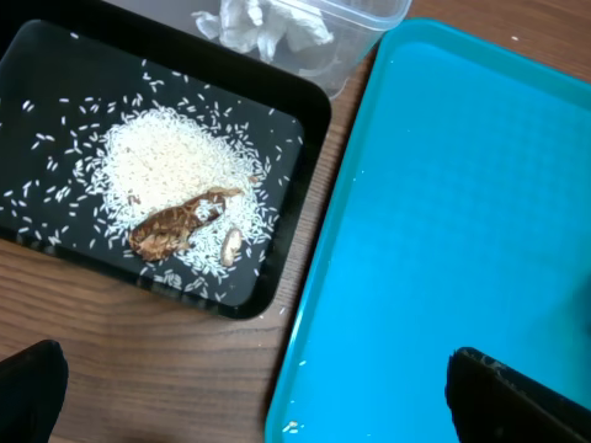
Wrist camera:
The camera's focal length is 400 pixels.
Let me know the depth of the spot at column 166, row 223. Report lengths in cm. 27.4
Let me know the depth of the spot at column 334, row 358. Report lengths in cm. 30.3
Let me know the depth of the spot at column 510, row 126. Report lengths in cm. 39.1
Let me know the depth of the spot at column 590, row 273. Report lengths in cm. 37.4
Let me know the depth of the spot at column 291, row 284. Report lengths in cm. 30.9
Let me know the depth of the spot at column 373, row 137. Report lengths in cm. 35.4
